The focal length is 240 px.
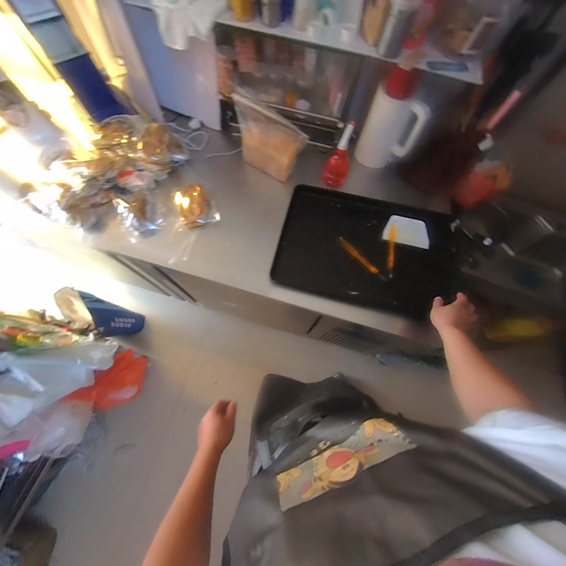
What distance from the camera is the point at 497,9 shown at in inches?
21.67

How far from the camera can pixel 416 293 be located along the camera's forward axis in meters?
0.773

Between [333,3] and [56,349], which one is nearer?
[333,3]

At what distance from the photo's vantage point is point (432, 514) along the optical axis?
0.187 m

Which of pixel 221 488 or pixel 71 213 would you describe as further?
pixel 221 488

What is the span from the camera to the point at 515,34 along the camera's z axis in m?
0.651

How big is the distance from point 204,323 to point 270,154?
104.6 cm

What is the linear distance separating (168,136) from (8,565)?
1887 mm

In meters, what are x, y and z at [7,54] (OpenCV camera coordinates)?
(-1.183, -0.982, 1.033)

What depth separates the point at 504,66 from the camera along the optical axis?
0.693 metres

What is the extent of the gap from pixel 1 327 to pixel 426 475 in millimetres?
1104

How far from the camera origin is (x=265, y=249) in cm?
81.7

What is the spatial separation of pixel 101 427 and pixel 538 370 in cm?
246.4

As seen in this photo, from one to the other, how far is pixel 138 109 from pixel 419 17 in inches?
41.89

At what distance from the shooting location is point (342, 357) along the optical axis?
149.0 cm

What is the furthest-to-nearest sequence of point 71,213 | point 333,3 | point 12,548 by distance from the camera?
point 12,548 → point 71,213 → point 333,3

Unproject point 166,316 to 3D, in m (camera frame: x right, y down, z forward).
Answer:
(-0.715, 0.203, 1.477)

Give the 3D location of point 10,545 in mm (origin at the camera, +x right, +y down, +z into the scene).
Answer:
(-1162, 1118, 1026)

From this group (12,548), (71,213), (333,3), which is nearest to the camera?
(333,3)

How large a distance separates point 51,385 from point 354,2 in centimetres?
147.9

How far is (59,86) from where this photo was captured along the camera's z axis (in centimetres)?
102.8

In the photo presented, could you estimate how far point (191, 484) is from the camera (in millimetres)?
420

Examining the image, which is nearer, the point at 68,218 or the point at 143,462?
the point at 68,218
